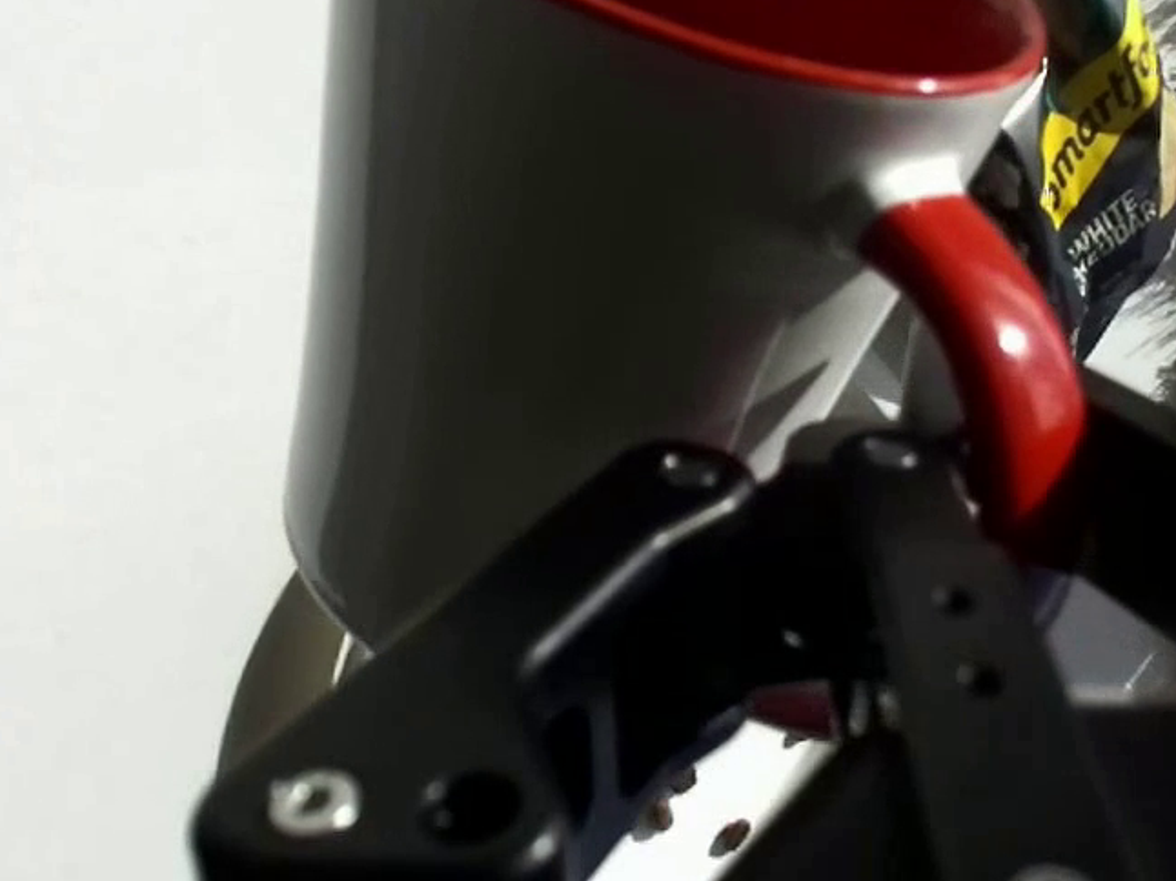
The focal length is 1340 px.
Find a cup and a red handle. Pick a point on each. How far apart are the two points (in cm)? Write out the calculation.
Cup: pixel (583, 266), depth: about 13.9 cm
Red handle: pixel (998, 339), depth: about 13.1 cm
Offset across the image: about 4.2 cm
Depth offset = 13.9 - 13.1 = 0.8 cm
Straight-line distance = sqrt(offset across the image^2 + depth offset^2) = sqrt(4.2^2 + 0.8^2) = 4.3 cm
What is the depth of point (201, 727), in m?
0.333
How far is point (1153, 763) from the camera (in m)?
0.091
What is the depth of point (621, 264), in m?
0.138
